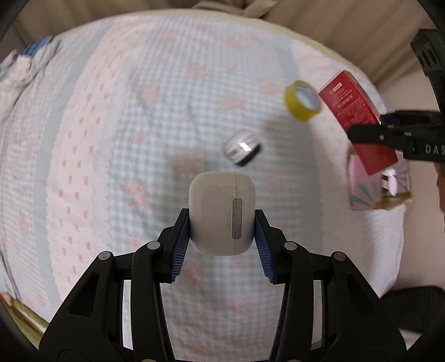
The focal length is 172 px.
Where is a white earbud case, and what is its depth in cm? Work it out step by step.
Position in the image: (221, 206)
Edges: (189, 213), (254, 213)
Size in pixels = 254 - 189 = 65 px
Actual size ≈ 4.2 cm
Distance from the camera = focal length × actual size / size in pixels = 172 × 4.2 / 65 = 11.1 cm
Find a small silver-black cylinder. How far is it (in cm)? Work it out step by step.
Position in the image: (242, 149)
Edges: (231, 136), (253, 158)
Size in pixels = √((253 - 231)² + (158 - 136)²) = 31 px
Actual size ≈ 6.0 cm
Distance from the camera = focal length × actual size / size in pixels = 172 × 6.0 / 31 = 33.3 cm
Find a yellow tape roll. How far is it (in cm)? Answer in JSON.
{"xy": [302, 101], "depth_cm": 35.5}
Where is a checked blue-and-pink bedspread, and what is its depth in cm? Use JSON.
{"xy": [125, 139], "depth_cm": 29.2}
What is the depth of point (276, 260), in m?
0.066
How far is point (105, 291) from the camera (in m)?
0.039
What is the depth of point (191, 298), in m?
0.247
